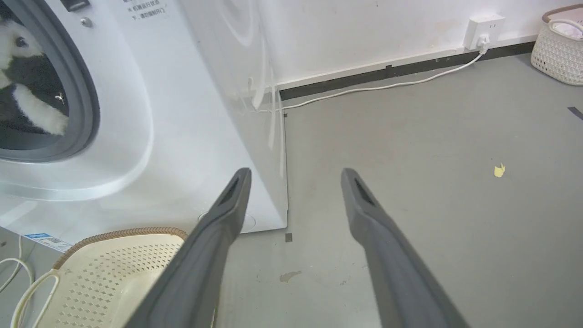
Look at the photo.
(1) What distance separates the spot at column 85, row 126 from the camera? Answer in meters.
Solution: Approximately 0.284 m.
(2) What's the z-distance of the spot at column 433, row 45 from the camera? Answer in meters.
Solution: Approximately 0.722 m.
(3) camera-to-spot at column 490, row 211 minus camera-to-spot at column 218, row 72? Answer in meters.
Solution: Approximately 0.215 m.
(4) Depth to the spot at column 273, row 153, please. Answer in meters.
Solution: Approximately 0.471 m.
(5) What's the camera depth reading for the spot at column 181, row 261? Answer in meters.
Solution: Approximately 0.064 m.
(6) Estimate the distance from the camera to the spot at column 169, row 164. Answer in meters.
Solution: Approximately 0.313 m.
